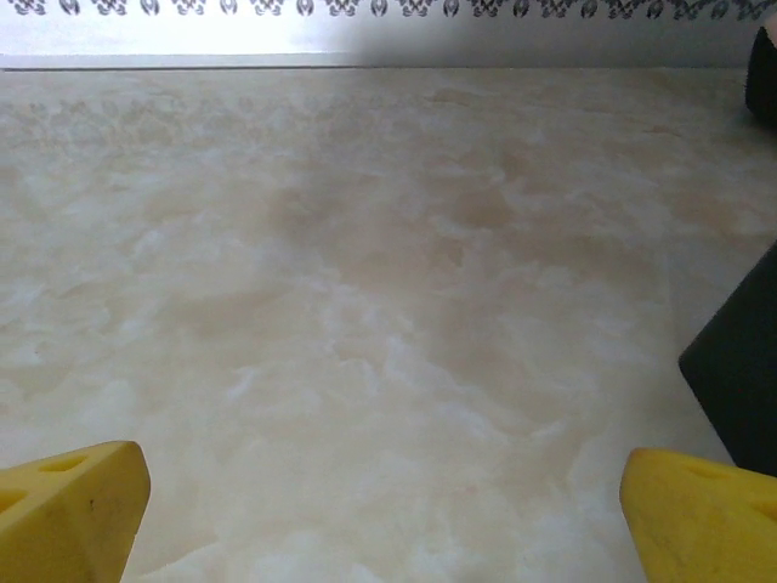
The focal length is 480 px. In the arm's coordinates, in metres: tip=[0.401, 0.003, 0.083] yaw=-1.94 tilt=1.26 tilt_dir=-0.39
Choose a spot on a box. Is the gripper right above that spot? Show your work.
Box: pixel (739, 389)
Spot straight below the gripper: (369, 576)
Error right in the image ≈ 0.129 m
Error up in the image ≈ 0.054 m
Image right, in the arm's axes = (cos(yaw), sin(yaw)) = (cos(-1.94), sin(-1.94)) = (-0.361, -0.933)
Image up, in the arm's axes = (-sin(yaw), cos(yaw)) = (0.933, -0.361)
Move = error right · image right + error up · image up = 0.129 · (-0.361, -0.933) + 0.054 · (0.933, -0.361) = (0.004, -0.140) m
Goal = tip + move = (0.401, 0.003) + (0.004, -0.140) = (0.405, -0.137) m
Distance to move = √(0.004² + (-0.140)²) = 0.140 m
Lined up (within 0.02 m)? 0.140 ≥ 0.02, so no
